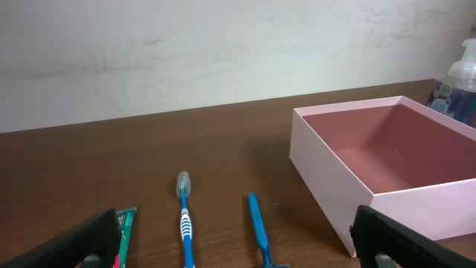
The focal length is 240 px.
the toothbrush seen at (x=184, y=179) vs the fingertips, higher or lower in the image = Higher.
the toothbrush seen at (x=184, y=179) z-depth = 35.5 centimeters.
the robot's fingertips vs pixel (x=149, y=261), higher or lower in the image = Higher.
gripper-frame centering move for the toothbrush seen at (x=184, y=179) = Left 8.1 centimeters / down 14.3 centimeters.
